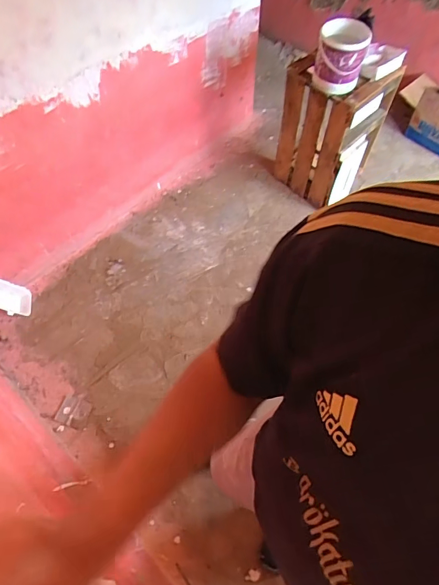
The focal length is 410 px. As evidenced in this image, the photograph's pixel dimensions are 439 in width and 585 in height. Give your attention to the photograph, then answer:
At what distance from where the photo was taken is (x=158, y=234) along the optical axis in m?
1.959

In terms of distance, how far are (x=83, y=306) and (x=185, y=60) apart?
1.059 m

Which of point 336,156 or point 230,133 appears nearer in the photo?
point 336,156

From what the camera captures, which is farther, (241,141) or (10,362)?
(241,141)

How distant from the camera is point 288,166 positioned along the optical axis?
2.058 meters

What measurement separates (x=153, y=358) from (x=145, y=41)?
3.797ft

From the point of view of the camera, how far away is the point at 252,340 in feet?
1.454

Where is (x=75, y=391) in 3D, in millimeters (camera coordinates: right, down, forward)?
(-541, 371, 1536)

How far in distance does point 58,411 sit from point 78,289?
492 millimetres

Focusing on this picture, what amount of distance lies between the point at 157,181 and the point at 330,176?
0.812 meters

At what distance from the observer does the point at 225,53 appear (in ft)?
5.846

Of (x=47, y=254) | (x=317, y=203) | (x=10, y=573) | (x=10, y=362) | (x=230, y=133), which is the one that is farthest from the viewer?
(x=230, y=133)

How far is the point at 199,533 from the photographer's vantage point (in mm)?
1296

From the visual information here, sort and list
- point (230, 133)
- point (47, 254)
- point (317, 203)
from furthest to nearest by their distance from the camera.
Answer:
point (230, 133) → point (317, 203) → point (47, 254)

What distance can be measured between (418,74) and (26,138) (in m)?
2.030

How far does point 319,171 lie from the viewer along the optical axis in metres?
1.872

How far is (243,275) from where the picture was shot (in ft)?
5.843

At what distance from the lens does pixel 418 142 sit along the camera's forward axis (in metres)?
2.321

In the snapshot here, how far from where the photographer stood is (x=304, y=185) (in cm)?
199.9

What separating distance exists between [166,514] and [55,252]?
1.126 meters

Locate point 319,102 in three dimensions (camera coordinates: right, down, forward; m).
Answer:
(0.408, -0.776, 1.670)

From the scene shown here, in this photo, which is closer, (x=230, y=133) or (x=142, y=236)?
(x=142, y=236)

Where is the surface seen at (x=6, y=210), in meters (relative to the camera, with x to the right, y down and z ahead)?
(-0.774, -0.298, 1.485)
